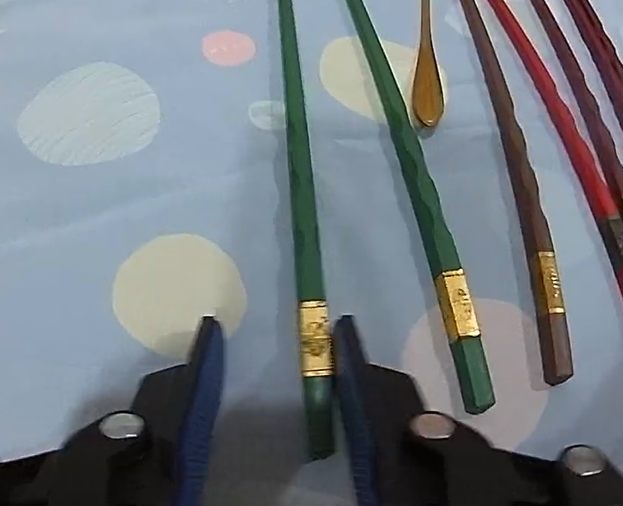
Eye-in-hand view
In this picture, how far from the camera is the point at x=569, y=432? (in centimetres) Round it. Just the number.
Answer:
13
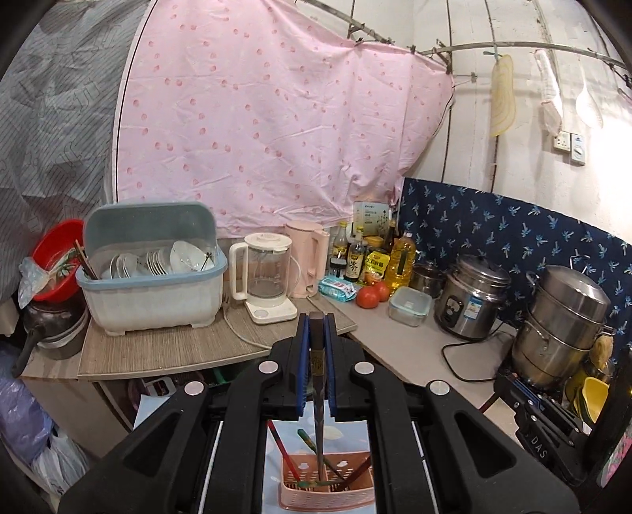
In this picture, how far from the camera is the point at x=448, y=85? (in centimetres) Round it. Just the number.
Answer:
88
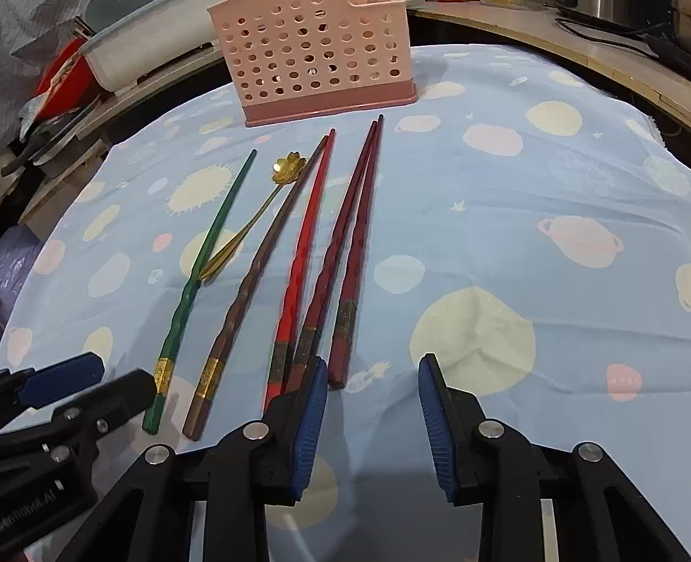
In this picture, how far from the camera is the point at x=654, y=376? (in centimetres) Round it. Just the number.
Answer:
10
